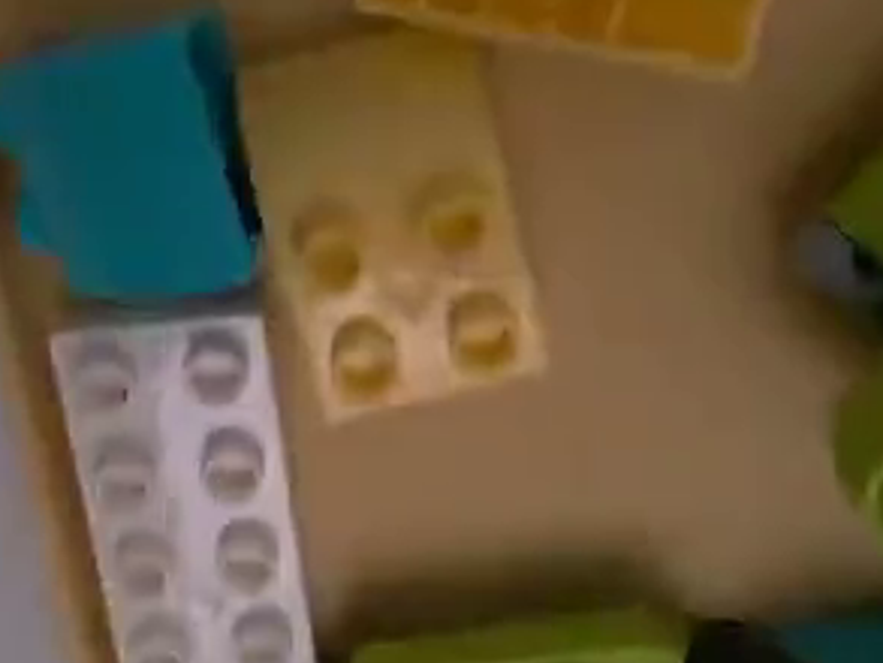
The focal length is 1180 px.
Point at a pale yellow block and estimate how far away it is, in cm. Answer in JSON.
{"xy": [390, 221], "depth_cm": 15.6}
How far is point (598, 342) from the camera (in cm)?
17.5
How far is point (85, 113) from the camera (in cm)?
14.5
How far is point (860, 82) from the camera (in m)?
0.161
